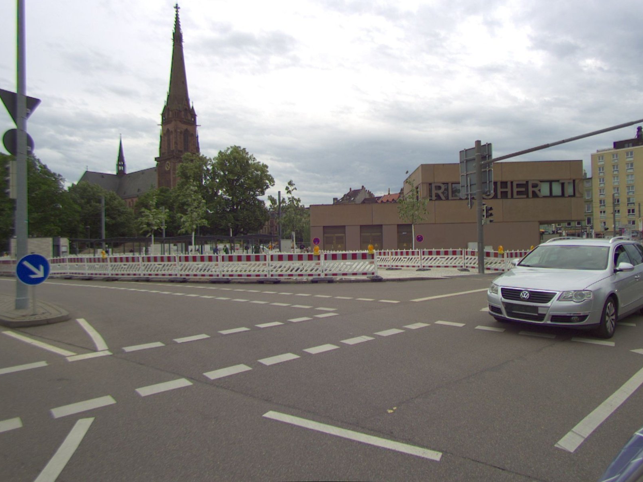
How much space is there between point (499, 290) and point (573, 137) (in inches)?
491

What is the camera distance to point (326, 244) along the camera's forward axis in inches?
1282

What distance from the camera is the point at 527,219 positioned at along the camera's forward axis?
31.5m

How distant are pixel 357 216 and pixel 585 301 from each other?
2674 centimetres

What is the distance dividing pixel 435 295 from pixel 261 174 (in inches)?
2664

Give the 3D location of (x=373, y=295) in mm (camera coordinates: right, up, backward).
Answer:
(1383, -1410, -10620)

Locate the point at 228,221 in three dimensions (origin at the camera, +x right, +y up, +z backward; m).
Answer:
(-17.14, 3.49, -73.90)

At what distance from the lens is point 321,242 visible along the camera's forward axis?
1268 inches

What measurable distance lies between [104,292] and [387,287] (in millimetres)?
9047

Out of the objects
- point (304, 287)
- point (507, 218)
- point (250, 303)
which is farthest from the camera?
point (507, 218)

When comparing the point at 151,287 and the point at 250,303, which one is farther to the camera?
the point at 151,287

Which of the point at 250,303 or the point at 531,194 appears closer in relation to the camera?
the point at 250,303

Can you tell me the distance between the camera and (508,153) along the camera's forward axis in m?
17.8

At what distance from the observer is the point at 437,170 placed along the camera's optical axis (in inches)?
1252

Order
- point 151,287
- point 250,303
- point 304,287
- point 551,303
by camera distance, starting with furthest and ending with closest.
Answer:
1. point 151,287
2. point 304,287
3. point 250,303
4. point 551,303

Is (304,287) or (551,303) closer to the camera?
(551,303)

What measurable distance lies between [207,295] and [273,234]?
27.4m

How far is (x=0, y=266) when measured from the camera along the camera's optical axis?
28162 mm

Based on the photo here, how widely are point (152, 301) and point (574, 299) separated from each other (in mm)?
9221

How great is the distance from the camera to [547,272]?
21.2 ft

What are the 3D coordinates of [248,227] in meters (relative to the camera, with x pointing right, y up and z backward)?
(-14.14, 2.59, -77.84)

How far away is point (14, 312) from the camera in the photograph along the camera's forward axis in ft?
26.2

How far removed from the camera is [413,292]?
1125 centimetres
